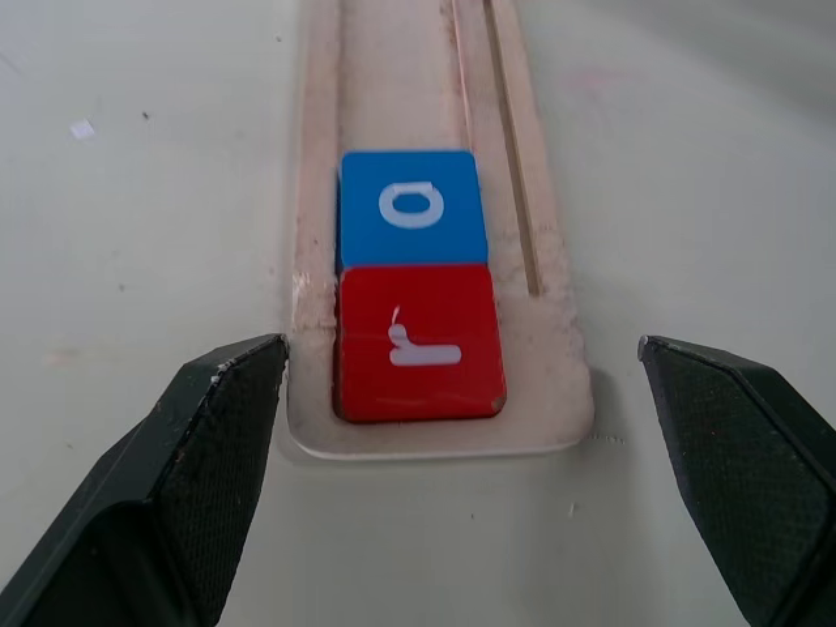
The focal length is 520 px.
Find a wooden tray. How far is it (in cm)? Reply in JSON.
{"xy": [401, 72], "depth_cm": 14.2}
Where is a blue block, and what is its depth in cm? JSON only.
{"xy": [410, 205], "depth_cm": 11.2}
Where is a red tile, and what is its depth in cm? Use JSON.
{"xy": [419, 355], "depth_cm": 9.8}
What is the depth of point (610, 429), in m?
0.102
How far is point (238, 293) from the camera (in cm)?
11.1
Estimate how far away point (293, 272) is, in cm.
11.3
